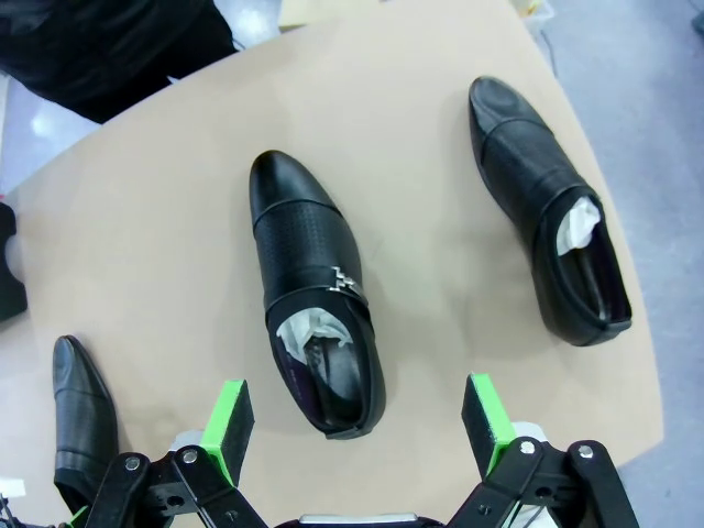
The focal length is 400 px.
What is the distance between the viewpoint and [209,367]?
39.4 centimetres

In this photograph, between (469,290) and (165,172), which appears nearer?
(469,290)

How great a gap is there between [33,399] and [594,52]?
1998 mm

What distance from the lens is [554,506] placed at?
0.258 feet

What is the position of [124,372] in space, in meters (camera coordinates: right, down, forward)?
(-0.267, 0.117, 0.406)

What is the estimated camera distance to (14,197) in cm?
44.8

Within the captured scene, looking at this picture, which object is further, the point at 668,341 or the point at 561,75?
the point at 561,75

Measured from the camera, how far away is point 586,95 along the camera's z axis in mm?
1246

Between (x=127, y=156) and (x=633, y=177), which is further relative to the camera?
(x=633, y=177)

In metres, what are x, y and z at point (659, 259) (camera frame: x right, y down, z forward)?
(1.153, -0.052, 1.180)

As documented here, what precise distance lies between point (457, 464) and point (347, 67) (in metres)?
0.435

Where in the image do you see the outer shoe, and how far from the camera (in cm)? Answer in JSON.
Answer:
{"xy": [550, 209], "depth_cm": 27.8}

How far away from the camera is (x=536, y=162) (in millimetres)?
309

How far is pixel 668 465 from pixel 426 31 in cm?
174.9

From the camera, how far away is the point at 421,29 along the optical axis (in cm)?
39.3

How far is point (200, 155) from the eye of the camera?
1.350ft

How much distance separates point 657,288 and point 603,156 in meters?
0.533

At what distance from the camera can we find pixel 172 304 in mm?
404
